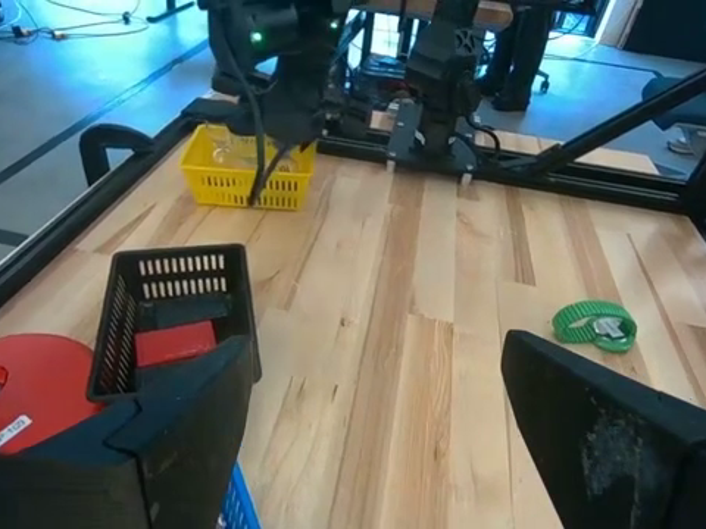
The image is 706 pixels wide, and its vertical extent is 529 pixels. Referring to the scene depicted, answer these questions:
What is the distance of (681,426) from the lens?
0.064m

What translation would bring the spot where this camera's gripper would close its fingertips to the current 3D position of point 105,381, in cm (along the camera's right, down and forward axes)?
(-17.6, 5.9, 20.7)

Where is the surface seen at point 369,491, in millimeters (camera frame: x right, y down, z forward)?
(11, 156, 325)

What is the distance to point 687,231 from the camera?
0.628m

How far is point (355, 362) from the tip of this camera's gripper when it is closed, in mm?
307

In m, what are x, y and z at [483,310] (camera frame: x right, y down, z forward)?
(0.128, 0.046, 0.475)

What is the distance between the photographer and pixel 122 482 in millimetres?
52

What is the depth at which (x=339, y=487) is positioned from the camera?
0.324m

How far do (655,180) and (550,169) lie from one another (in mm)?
158

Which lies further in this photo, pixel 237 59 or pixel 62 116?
pixel 62 116

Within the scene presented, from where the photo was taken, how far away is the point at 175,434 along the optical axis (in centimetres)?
6.5

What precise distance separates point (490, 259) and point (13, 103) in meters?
3.131

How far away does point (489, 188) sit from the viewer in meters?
0.663

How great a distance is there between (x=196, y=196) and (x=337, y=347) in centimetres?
27.2

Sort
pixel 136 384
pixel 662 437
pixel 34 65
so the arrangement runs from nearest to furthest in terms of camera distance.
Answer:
pixel 662 437 < pixel 136 384 < pixel 34 65

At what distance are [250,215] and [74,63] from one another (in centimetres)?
346.5

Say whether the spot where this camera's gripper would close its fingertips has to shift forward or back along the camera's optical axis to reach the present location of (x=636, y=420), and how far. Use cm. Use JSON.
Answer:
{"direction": "back", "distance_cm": 4.2}

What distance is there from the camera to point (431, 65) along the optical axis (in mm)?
579

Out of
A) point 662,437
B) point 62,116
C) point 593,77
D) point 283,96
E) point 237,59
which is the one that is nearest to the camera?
point 662,437

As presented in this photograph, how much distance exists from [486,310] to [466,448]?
0.157 metres

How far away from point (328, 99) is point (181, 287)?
244mm

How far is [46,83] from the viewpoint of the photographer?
2.917m

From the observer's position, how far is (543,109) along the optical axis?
9.761 feet

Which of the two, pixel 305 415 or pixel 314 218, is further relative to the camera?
pixel 314 218

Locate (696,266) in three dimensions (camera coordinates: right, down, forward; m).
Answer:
(0.404, 0.003, 0.568)

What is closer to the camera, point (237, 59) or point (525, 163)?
point (237, 59)

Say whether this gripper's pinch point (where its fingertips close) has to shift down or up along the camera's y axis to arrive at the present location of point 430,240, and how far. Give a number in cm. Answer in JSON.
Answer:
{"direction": "up", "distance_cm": 4.8}
